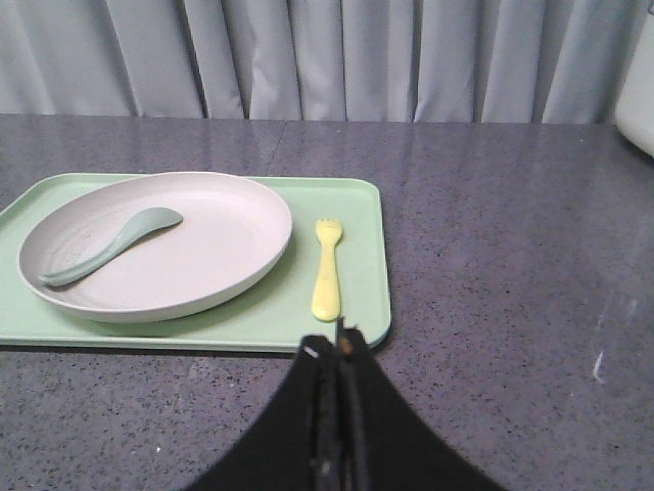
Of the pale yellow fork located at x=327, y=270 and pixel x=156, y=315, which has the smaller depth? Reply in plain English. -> Comparing how far the pale yellow fork located at x=327, y=270 and pixel x=156, y=315 are from the camera, the nearer is pixel x=156, y=315.
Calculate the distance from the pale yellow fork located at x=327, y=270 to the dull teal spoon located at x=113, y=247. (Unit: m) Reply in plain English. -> The distance of the pale yellow fork located at x=327, y=270 from the dull teal spoon located at x=113, y=247 is about 0.189 m.
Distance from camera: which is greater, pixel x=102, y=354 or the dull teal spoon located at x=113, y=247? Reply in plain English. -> Comparing the dull teal spoon located at x=113, y=247 and pixel x=102, y=354, the more distant object is the dull teal spoon located at x=113, y=247.
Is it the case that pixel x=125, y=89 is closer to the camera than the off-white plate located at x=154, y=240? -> No
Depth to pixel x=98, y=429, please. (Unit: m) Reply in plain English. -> Relative to the camera, pixel x=98, y=429 sits at a depth of 0.303 m.
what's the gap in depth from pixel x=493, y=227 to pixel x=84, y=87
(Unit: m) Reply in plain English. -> Pixel x=84, y=87 is more remote from the camera than pixel x=493, y=227 by 0.275 m.
